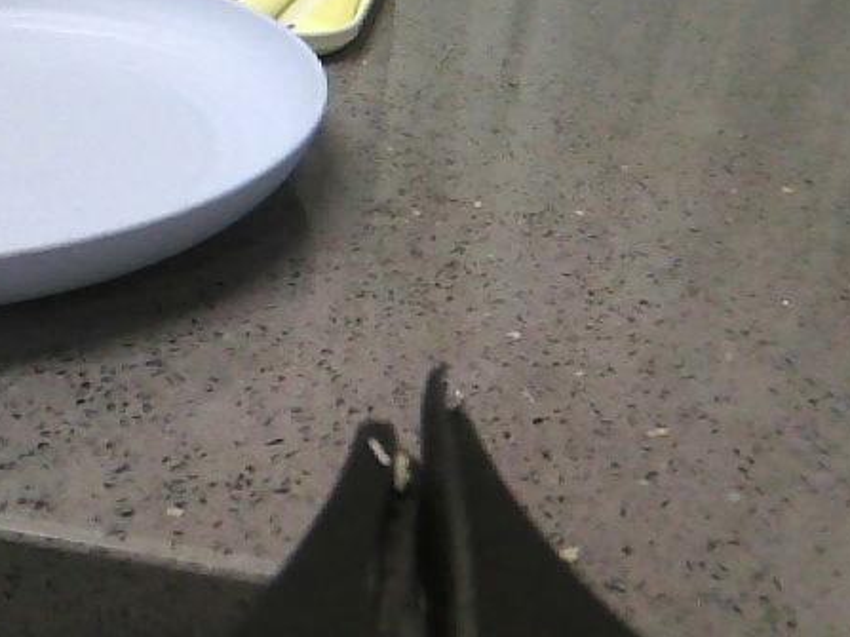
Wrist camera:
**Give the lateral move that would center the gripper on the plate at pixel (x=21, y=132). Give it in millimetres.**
My estimate is 131 millimetres to the left.

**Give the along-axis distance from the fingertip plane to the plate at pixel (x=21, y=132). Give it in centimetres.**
About 21.0 centimetres along the axis.

